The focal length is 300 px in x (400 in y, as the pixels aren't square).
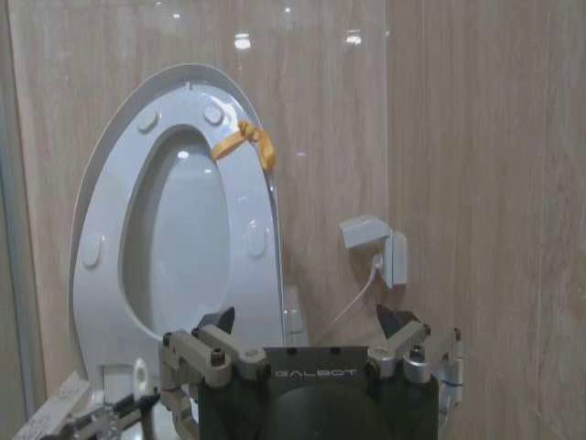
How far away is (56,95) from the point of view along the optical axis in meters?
0.827

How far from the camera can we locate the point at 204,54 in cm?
81.7

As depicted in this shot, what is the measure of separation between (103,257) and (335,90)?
61.3 centimetres

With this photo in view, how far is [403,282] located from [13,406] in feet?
3.449

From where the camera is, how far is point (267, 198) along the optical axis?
490 millimetres

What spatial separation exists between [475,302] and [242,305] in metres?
0.343

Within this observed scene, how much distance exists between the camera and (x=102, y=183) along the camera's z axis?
0.552m

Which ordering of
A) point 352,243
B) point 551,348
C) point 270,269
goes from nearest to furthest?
1. point 551,348
2. point 270,269
3. point 352,243

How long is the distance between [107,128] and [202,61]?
330mm

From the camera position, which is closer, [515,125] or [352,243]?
[515,125]

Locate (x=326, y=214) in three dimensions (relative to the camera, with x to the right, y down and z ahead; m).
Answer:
(0.082, -0.018, 0.800)

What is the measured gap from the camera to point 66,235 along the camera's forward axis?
821 mm

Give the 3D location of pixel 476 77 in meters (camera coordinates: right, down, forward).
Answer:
(0.253, -0.153, 0.412)

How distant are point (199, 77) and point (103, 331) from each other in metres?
0.402

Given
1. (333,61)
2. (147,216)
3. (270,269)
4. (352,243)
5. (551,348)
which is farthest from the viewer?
(333,61)

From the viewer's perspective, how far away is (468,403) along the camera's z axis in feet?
1.441

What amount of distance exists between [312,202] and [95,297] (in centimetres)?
51.0

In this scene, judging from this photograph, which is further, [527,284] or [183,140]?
[183,140]

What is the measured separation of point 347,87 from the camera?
0.797 meters

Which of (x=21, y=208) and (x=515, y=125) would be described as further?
(x=21, y=208)

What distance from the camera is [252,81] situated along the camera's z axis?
0.812m

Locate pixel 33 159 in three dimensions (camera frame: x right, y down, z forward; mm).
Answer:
(-741, -134, 827)

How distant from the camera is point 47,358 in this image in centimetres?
80.5
